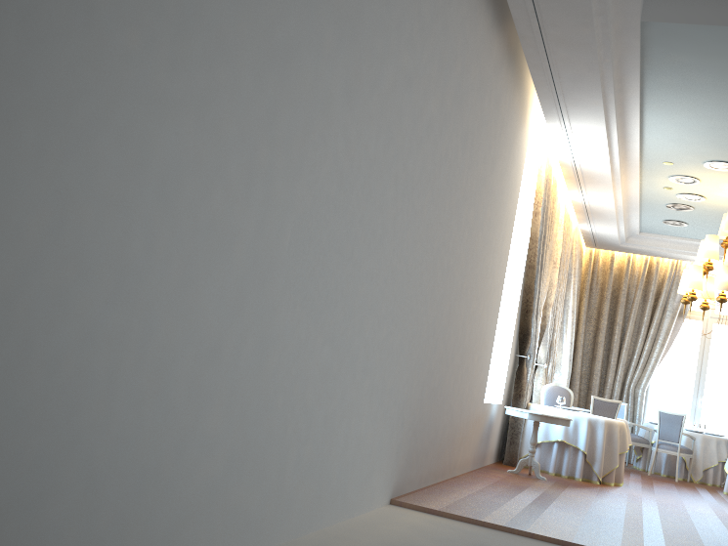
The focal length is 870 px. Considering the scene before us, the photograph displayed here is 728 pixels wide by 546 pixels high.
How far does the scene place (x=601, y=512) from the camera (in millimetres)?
8267

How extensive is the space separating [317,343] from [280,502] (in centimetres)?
84

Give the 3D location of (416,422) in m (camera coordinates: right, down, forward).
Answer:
(0.43, 1.21, 7.07)

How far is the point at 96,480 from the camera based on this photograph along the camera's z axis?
296 cm

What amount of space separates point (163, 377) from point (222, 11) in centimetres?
139

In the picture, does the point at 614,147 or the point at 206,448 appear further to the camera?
the point at 614,147

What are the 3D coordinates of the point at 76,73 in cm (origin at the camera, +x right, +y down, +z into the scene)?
(-84, -58, 254)

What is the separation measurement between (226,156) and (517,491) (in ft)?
20.3

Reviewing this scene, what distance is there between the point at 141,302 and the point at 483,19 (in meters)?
5.03

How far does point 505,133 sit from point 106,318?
260 inches

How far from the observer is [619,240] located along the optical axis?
16197 mm

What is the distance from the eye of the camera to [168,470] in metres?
3.41

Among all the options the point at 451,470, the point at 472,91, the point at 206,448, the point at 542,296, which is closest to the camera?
the point at 206,448

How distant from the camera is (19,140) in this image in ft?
7.76

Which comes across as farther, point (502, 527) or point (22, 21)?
point (502, 527)

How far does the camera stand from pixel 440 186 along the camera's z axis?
262 inches

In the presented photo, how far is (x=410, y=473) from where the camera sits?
7.14 metres

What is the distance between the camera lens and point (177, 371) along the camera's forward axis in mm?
3353

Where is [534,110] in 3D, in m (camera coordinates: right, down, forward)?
(2.05, -1.95, 10.32)

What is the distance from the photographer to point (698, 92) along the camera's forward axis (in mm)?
8783

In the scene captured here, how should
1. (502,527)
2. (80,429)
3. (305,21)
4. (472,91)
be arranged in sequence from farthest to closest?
(472,91) > (502,527) > (305,21) > (80,429)

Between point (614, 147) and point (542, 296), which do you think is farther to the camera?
point (542, 296)

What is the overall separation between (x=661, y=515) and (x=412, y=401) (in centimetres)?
372
